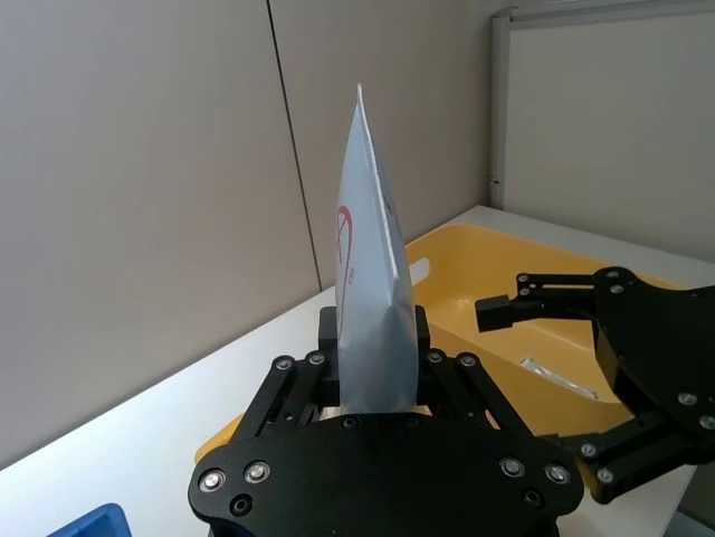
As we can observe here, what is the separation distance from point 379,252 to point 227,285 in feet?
1.637

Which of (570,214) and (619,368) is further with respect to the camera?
(570,214)

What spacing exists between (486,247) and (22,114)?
0.493m

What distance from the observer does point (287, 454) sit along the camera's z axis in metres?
0.110

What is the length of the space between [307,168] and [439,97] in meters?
0.288

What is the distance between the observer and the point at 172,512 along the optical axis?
0.401 m

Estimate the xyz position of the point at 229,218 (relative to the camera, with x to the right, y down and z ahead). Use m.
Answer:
(-0.158, -0.063, 0.549)

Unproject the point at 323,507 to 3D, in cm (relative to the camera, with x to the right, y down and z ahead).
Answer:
(-0.7, 5.3, 9.7)

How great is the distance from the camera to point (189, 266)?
1.746 ft

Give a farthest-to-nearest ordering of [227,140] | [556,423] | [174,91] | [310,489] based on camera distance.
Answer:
[227,140]
[174,91]
[556,423]
[310,489]

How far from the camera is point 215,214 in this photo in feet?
1.741

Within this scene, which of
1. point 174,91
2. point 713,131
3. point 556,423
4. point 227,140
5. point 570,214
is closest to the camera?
point 556,423

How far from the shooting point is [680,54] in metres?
0.575

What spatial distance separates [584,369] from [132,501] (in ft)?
1.584

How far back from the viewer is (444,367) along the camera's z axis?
14.9 centimetres

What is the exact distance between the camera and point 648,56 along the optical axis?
0.601m

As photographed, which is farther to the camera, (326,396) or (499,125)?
(499,125)

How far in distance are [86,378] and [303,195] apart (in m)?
0.347

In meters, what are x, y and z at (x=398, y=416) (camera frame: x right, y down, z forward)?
(0.012, 0.041, 0.122)

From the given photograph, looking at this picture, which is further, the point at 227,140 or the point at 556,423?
the point at 227,140

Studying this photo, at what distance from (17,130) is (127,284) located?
181mm

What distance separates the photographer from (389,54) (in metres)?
0.622

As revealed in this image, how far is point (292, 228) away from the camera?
631mm
